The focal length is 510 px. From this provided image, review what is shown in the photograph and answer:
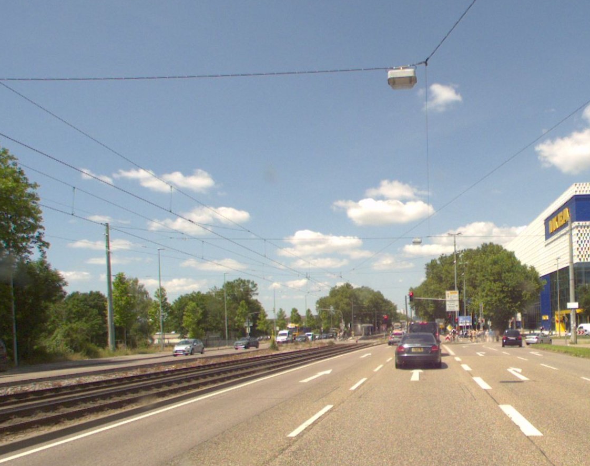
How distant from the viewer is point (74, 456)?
6949 mm

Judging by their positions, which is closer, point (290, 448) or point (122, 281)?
point (290, 448)

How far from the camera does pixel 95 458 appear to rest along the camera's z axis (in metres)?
6.74

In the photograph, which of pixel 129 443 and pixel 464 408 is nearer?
pixel 129 443

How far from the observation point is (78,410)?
11132 mm

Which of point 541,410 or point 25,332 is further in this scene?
point 25,332

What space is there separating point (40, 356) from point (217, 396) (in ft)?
107

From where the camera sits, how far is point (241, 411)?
10101 mm

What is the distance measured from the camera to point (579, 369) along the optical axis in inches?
640

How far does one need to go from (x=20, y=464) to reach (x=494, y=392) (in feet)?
29.5

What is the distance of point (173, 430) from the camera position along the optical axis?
839 cm

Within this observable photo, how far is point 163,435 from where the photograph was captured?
318 inches

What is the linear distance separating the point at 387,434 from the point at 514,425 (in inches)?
79.6

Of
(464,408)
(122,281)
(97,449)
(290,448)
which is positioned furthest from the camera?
(122,281)

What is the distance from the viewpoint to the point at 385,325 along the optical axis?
216 feet

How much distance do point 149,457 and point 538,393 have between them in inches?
335

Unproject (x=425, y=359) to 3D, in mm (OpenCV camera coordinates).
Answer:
(4940, 4651, 18410)

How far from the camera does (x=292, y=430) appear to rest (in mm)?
7670

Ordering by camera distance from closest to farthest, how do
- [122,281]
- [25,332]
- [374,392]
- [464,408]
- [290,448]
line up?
[290,448] < [464,408] < [374,392] < [25,332] < [122,281]

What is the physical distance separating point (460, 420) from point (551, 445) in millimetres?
2160

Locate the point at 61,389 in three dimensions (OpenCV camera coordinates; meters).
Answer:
(-7.10, 4.98, 17.73)

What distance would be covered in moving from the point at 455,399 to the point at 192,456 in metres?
5.97

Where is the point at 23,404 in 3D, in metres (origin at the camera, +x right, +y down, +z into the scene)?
(-6.17, 4.09, 13.37)
